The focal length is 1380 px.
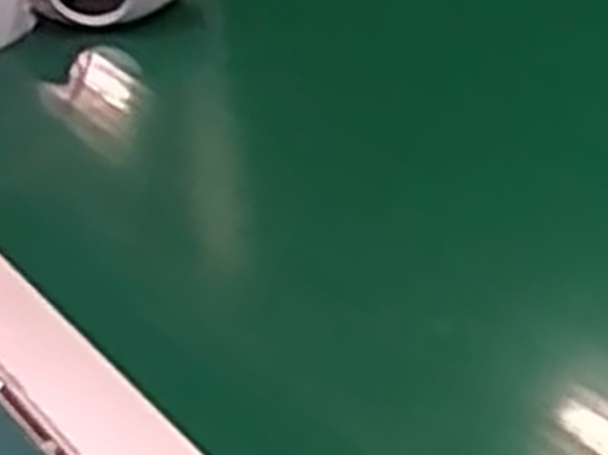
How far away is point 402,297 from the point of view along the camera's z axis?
44.39 inches

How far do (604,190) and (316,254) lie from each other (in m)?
0.283

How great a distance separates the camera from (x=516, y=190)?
1178 mm

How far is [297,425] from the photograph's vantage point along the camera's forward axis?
1028 mm

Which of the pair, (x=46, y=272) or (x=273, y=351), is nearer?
(x=46, y=272)

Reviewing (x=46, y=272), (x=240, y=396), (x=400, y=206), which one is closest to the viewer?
(x=46, y=272)

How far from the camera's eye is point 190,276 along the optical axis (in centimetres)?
100.4

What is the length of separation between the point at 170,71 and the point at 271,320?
238mm

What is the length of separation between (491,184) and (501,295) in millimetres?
95

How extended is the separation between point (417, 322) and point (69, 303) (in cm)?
31.4

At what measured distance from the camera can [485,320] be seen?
1.144 metres

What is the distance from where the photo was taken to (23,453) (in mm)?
519

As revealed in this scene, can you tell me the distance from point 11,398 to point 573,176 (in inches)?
29.46

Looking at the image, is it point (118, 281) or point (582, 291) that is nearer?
point (118, 281)

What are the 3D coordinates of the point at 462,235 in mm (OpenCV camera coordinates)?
(133, 7, 1154)

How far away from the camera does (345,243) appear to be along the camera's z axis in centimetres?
109.4

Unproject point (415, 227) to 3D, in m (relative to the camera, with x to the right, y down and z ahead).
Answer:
(0.091, 0.000, 1.128)

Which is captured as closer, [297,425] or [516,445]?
[297,425]

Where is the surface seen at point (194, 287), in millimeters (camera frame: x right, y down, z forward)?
(-79, 43, 1001)

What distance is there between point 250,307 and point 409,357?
14.0 centimetres

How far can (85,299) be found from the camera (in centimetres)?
93.1

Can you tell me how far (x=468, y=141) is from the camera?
1.147 meters

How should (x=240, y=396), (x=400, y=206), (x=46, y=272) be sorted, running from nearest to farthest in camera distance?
(x=46, y=272), (x=240, y=396), (x=400, y=206)
